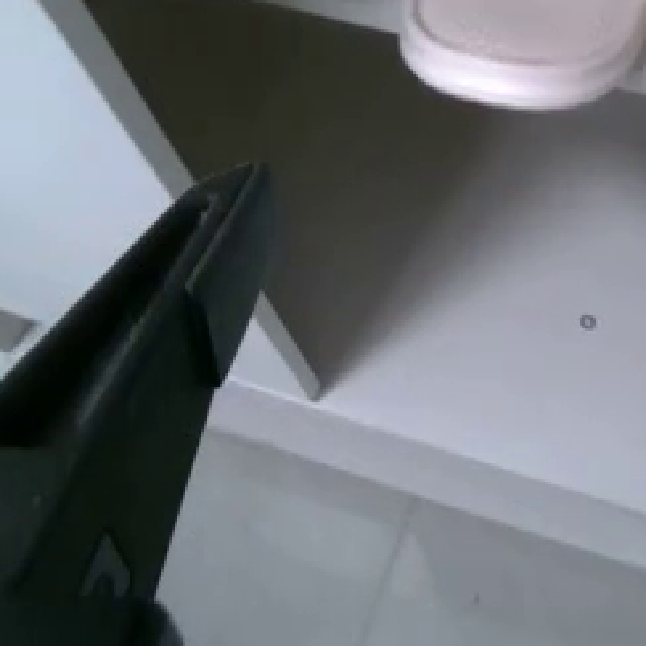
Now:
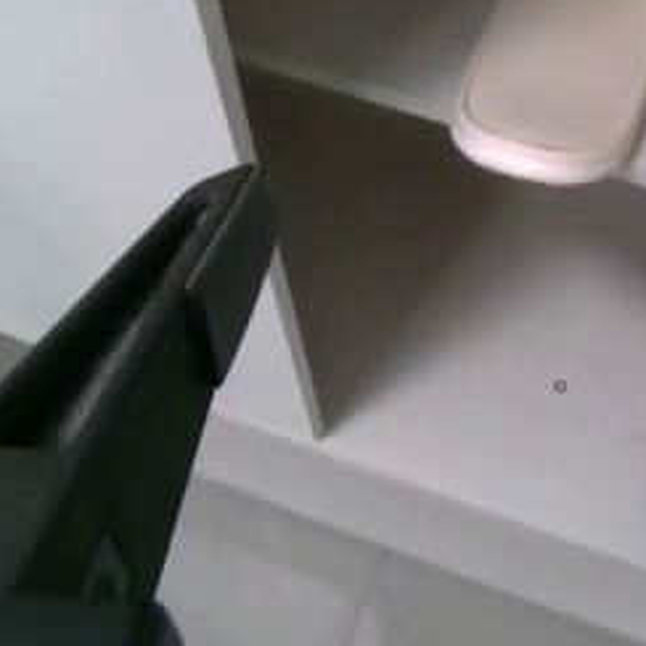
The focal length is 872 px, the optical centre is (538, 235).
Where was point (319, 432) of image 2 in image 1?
[315, 393]
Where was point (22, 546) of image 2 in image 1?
on the gripper
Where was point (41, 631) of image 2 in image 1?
on the gripper
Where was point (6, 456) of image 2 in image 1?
on the gripper
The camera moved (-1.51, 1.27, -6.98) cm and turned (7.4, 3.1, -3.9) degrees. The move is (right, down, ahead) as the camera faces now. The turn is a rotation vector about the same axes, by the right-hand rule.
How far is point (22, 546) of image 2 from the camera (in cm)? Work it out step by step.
Match in image 1: it moves with the camera, so can't triangulate
Estimated depth ~ 6.5 cm
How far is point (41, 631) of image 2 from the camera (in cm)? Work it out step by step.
Match in image 1: it moves with the camera, so can't triangulate
Estimated depth ~ 5.9 cm
